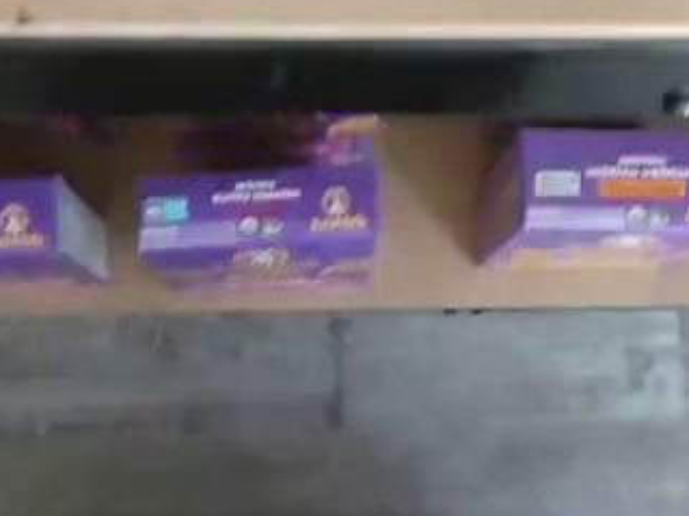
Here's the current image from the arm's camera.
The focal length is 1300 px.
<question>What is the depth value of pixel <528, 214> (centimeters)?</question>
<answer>74.1</answer>
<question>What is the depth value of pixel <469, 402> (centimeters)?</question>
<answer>100.4</answer>
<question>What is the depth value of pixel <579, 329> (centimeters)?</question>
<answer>101.1</answer>
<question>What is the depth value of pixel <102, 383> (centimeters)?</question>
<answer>100.5</answer>
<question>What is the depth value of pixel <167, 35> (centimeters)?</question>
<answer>29.8</answer>
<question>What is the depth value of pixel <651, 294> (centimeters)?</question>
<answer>95.2</answer>
